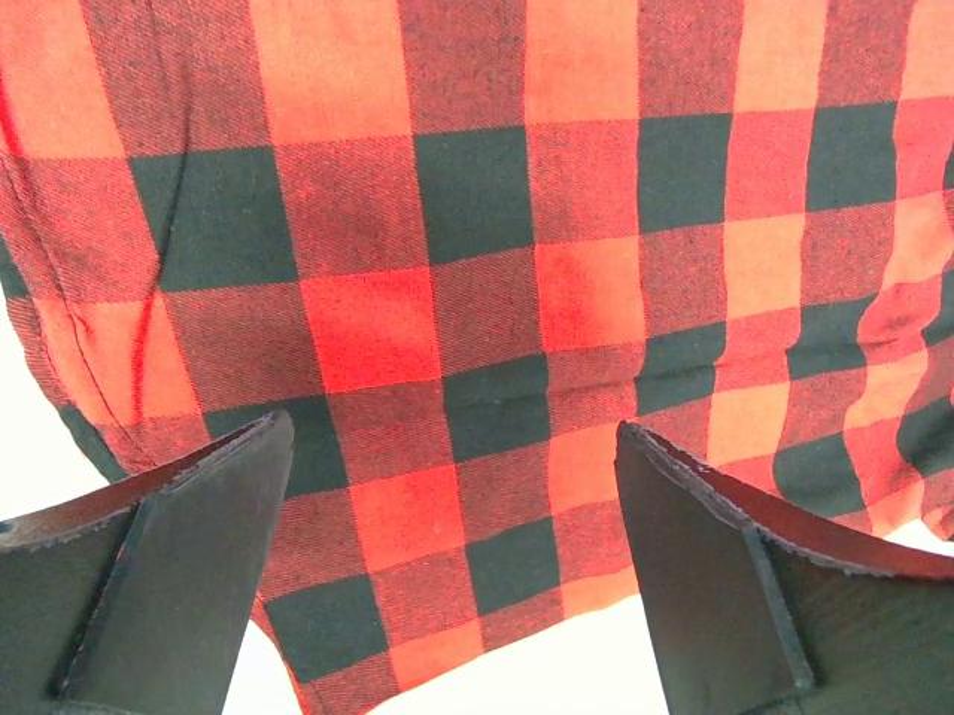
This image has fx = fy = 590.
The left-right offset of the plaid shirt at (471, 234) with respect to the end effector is 0.4 cm to the right.
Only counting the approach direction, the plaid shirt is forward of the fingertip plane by 7.5 cm.
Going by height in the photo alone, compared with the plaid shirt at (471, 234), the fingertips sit lower.
